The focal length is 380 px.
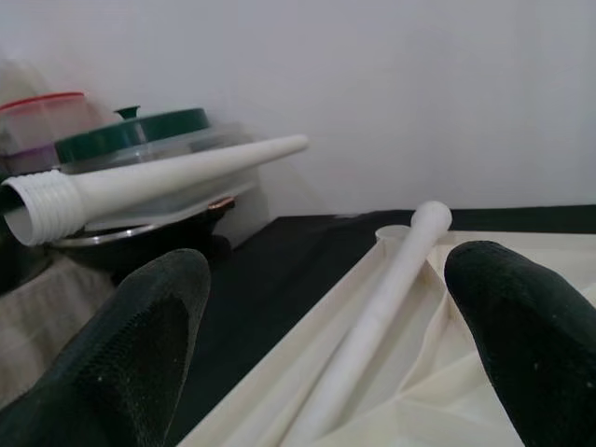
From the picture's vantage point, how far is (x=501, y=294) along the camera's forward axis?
0.249ft

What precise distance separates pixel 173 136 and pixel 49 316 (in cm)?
46.7

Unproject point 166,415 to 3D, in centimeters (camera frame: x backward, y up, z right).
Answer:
(-7.4, -3.7, -2.6)

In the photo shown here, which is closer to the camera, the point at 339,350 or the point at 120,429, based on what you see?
the point at 120,429

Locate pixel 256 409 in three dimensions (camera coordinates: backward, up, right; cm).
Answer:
(-29.9, -14.6, -3.3)

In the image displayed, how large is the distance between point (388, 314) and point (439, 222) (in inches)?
5.69

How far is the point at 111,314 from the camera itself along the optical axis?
0.217 feet

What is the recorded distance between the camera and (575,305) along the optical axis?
65mm

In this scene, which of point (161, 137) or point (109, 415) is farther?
point (161, 137)

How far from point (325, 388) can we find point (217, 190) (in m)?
0.50

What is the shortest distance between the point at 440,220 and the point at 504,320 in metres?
0.38

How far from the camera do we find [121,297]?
0.07 metres

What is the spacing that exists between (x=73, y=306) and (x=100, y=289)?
0.212 feet

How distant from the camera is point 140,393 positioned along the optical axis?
0.212 feet

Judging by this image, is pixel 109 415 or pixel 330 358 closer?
pixel 109 415

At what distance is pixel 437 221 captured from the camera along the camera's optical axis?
1.409ft

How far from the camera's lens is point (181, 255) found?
3.64 inches

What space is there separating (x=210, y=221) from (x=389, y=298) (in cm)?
41.1

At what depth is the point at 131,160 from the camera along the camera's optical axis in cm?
61.2

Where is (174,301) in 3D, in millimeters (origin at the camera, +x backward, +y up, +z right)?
(-76, -16, -25)

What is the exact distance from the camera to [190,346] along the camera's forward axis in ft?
0.29

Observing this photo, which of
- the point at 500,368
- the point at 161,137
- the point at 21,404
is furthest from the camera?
the point at 161,137

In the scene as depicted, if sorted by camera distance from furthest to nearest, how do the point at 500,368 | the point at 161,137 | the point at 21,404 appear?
the point at 161,137
the point at 500,368
the point at 21,404
